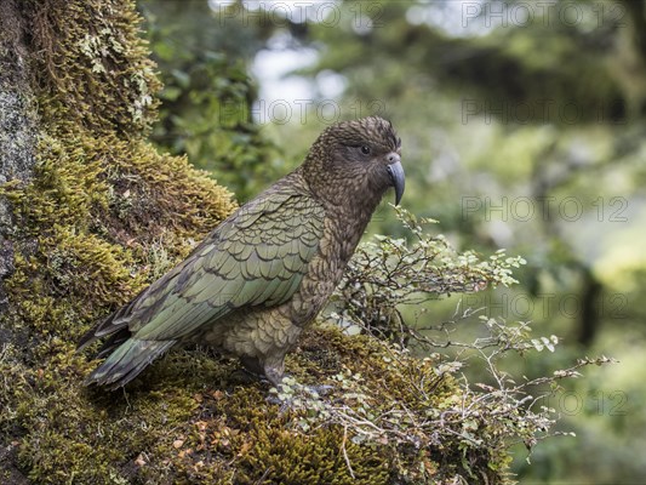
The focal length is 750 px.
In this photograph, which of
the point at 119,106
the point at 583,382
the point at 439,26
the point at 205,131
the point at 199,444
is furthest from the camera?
the point at 439,26

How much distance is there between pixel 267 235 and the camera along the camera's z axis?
362 centimetres

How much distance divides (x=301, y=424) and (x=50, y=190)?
169 centimetres

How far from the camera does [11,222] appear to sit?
356 centimetres

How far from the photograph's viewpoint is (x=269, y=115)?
27.9 ft

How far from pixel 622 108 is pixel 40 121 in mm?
9819

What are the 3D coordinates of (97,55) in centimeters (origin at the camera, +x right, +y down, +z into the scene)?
(-125, -103, 417)

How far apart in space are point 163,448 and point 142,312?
1.98 ft

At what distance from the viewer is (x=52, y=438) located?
10.5 feet

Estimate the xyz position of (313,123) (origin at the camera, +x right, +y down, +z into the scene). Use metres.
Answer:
(-0.15, -1.81, 11.38)

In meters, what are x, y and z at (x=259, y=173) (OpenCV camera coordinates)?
(-0.56, -0.61, 6.69)

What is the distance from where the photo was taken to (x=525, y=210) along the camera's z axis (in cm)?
1585

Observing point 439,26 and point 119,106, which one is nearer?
point 119,106

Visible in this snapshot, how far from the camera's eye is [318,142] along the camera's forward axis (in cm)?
400

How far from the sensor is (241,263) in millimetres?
3516

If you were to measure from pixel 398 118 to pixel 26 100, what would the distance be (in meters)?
7.41

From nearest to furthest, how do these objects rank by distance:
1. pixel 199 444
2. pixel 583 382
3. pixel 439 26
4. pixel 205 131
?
1. pixel 199 444
2. pixel 205 131
3. pixel 583 382
4. pixel 439 26

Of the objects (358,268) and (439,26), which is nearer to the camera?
(358,268)

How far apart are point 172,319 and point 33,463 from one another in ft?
2.68

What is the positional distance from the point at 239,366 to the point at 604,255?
10.8m

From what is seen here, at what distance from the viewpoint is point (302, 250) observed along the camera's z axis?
11.9 feet

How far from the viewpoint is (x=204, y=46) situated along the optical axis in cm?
702
